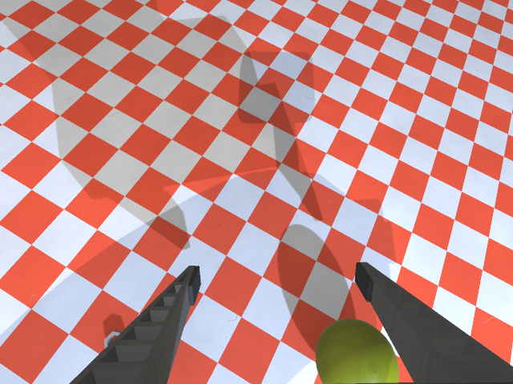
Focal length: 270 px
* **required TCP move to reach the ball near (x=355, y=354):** Right by 33 millimeters, down by 21 millimeters and back by 34 millimeters
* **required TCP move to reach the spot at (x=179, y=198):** Left by 63 millimeters, up by 29 millimeters and forward by 43 millimeters
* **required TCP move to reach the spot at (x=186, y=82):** Left by 68 millimeters, up by 108 millimeters and forward by 105 millimeters
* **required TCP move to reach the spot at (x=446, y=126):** Right by 151 millimeters, up by 74 millimeters and forward by 105 millimeters
